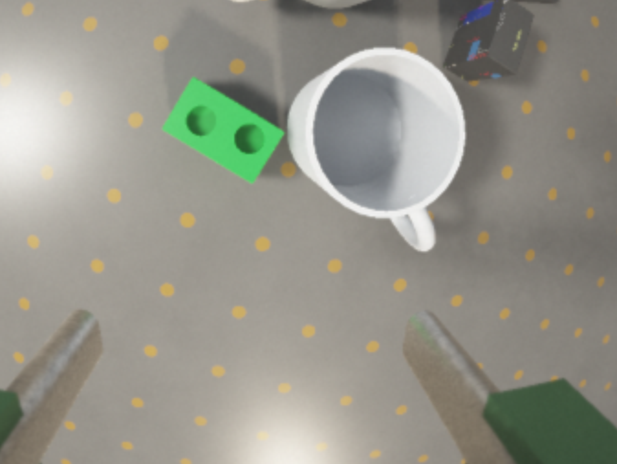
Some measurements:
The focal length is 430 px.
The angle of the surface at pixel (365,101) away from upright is 90 degrees.
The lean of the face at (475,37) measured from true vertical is 0 degrees.
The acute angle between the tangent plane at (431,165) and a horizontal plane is 90 degrees.
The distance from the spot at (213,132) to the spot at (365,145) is 10.1 centimeters.
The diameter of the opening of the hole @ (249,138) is 1.7 centimeters.
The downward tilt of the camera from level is 73 degrees.
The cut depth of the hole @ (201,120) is 0.8 centimeters.
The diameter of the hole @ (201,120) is 1.7 centimeters.
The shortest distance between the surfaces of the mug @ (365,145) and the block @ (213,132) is 0.5 centimeters.
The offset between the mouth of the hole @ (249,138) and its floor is 1.1 centimeters.
